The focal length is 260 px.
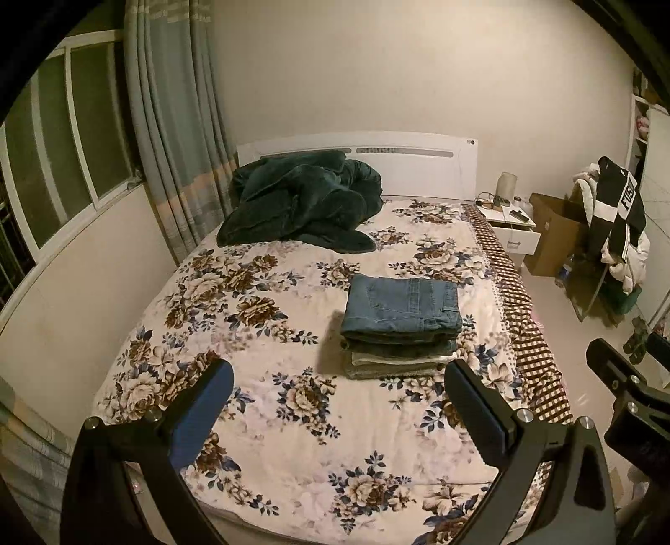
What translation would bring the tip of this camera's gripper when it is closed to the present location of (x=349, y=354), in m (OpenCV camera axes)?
(0.030, 0.187, 0.685)

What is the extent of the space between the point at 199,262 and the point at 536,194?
2.735 metres

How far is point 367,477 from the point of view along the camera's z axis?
570mm

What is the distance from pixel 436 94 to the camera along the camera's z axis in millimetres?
1448

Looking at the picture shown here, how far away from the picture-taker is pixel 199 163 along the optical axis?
1564 mm

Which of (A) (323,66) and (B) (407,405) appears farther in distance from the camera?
(A) (323,66)

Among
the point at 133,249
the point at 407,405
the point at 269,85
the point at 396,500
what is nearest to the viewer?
the point at 396,500

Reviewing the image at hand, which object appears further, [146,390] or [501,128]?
[501,128]

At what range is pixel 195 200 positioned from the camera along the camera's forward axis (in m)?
1.593

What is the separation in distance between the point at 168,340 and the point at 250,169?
5.037 feet

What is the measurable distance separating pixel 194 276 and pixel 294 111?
1459 mm

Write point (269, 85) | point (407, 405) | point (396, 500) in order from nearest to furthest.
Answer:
point (396, 500), point (407, 405), point (269, 85)

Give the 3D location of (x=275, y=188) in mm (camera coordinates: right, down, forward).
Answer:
(-400, -601, 1483)

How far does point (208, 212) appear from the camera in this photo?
1780 millimetres

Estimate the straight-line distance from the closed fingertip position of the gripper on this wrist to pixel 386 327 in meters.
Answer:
0.539

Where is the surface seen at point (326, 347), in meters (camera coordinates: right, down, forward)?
(-0.050, 0.218, 0.896)

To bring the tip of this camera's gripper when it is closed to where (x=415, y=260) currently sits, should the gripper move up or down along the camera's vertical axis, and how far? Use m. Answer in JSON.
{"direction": "up", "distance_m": 0.158}

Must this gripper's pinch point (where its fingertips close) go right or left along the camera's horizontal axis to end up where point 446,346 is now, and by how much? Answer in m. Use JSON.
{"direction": "right", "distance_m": 0.315}

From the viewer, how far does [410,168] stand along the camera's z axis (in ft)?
5.912

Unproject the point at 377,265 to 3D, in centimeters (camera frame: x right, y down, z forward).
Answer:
(18.1, -9.7, 124.5)

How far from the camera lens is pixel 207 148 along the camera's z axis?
5.258 ft

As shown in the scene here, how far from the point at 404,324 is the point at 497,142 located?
1911 mm

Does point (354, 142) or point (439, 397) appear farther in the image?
point (354, 142)

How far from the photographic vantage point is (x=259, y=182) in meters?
1.598

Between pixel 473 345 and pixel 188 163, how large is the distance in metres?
1.979

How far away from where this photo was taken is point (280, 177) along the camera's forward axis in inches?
58.40

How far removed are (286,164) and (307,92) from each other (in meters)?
0.707
